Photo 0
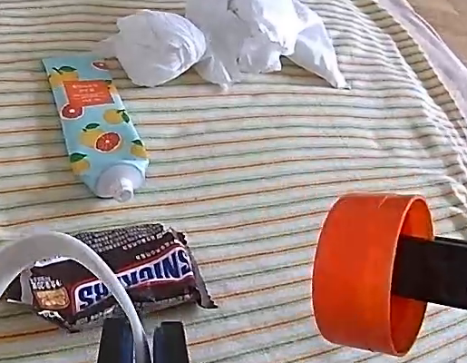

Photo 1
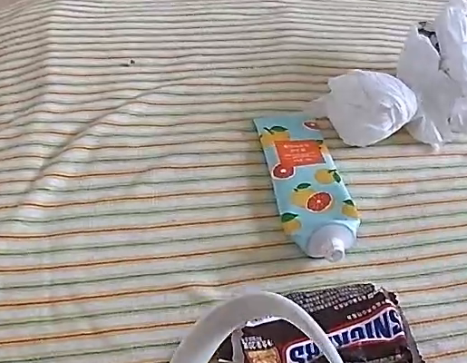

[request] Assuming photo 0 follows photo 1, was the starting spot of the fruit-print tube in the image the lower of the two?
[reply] yes
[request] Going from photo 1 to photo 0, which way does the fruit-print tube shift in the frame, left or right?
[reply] left
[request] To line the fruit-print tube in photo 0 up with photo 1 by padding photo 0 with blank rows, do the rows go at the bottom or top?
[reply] top
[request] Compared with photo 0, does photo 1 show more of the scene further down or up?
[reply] up
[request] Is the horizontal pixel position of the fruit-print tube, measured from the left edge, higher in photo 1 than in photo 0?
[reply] yes
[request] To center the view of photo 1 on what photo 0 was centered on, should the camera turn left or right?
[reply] right
